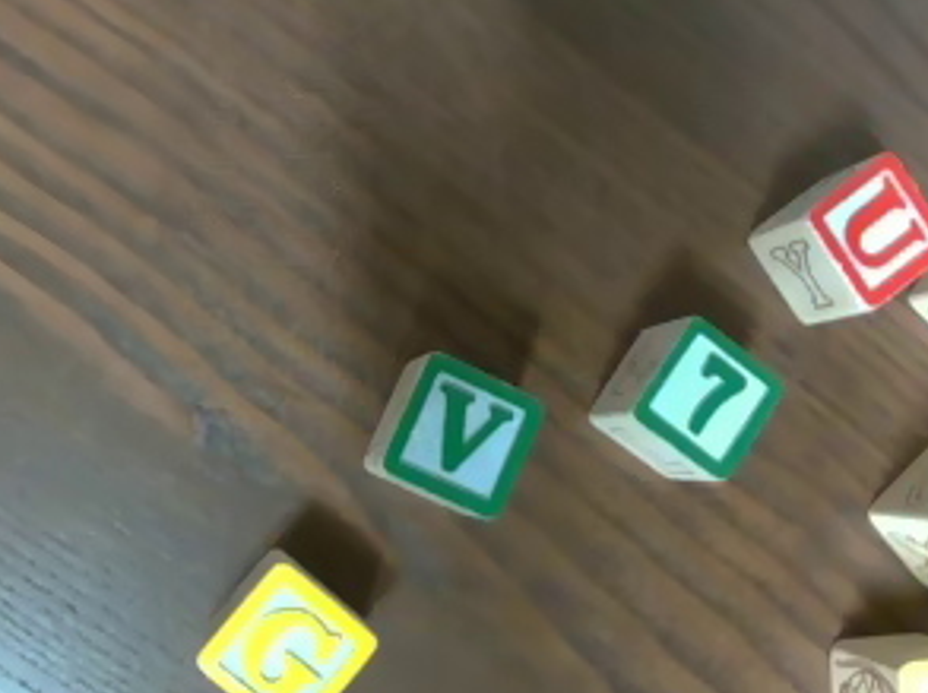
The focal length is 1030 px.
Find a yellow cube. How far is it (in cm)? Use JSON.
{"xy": [292, 647], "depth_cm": 22.9}
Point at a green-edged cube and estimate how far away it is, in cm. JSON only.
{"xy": [692, 397], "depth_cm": 24.5}
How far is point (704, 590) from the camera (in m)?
0.28
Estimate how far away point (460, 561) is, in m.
0.27
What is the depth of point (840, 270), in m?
0.25
